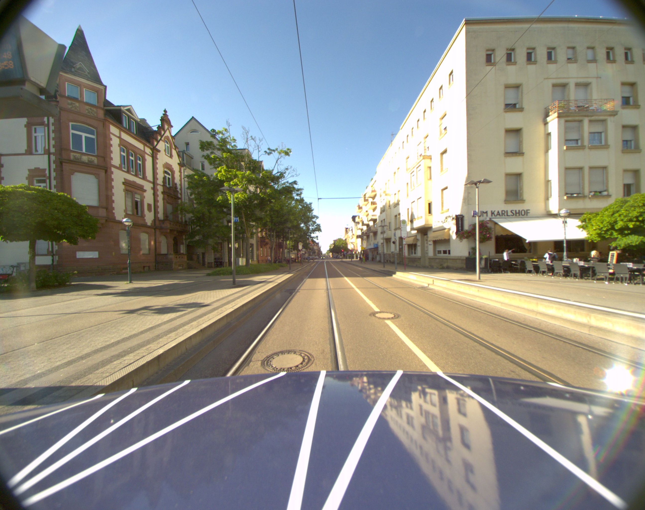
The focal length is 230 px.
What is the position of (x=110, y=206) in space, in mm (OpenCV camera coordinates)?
(-18347, -4358, 19444)

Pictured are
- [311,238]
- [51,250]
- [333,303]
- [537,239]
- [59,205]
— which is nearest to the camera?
[333,303]

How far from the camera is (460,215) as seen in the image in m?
17.7

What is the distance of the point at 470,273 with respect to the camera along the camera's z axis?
52.4 feet

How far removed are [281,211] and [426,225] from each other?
1615 cm

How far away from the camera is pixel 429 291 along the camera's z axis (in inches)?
391

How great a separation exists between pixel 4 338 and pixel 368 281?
1328cm

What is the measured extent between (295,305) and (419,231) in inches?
864

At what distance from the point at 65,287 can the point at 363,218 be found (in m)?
62.2

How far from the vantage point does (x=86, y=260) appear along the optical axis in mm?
18436

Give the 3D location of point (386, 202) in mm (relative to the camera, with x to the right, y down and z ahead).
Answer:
(9999, -8796, 36016)

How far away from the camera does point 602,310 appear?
202 inches

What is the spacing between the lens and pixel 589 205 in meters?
16.0

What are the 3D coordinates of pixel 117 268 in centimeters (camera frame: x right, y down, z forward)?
(-1817, 92, 1996)

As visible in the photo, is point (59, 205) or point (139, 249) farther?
point (139, 249)

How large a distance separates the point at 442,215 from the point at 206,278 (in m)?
20.5

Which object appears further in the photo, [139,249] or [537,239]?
[139,249]

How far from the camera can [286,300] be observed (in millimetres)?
8729

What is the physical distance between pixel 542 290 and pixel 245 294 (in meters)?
10.7

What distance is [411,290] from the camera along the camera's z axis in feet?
33.5

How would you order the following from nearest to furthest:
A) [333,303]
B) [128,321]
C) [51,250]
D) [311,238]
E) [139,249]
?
[128,321], [333,303], [51,250], [139,249], [311,238]

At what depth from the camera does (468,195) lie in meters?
16.9
